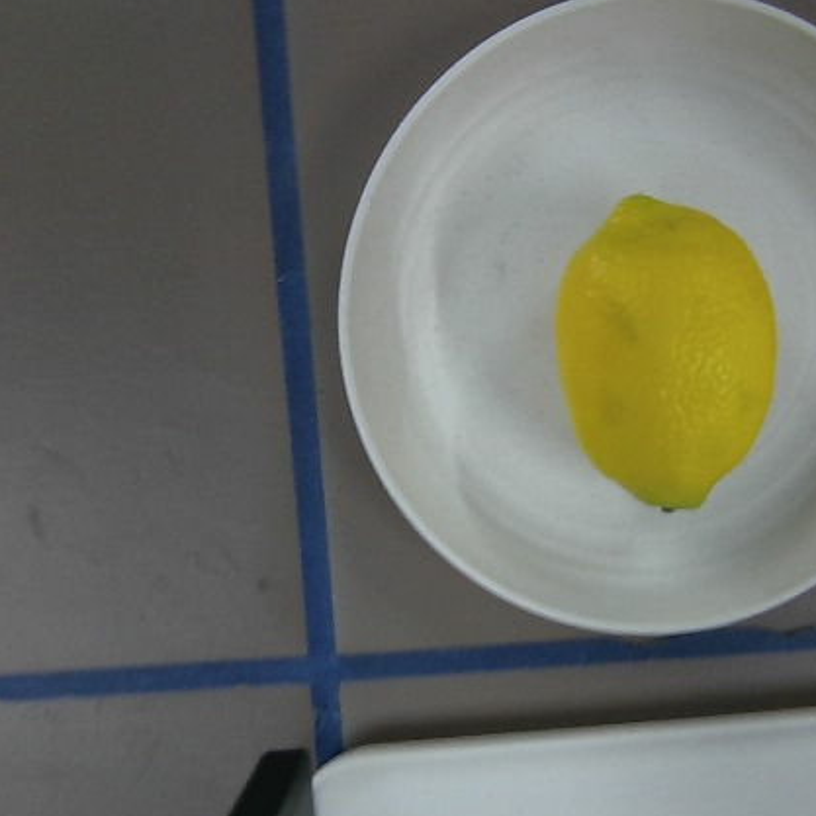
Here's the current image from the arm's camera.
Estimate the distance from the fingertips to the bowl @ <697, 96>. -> The bowl @ <697, 96> sits 21.9 centimetres from the gripper's fingertips.
